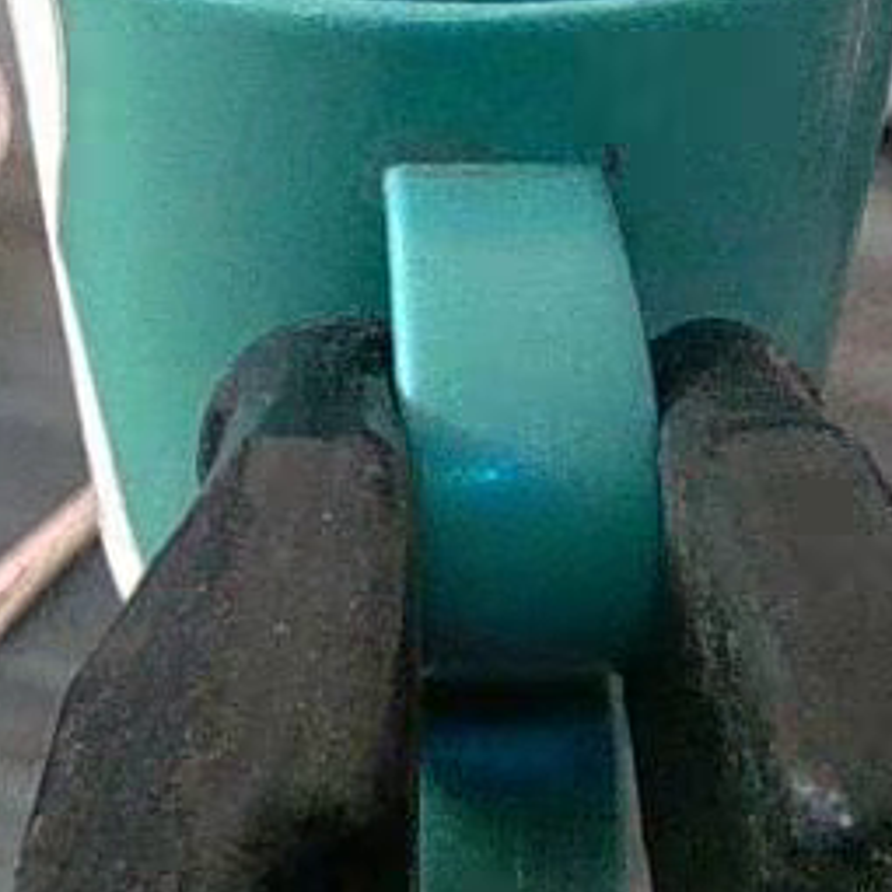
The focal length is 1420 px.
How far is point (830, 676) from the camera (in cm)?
6.1
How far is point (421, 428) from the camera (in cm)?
7.8
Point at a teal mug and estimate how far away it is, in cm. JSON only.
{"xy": [494, 57], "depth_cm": 9.2}
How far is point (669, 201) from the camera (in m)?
0.10
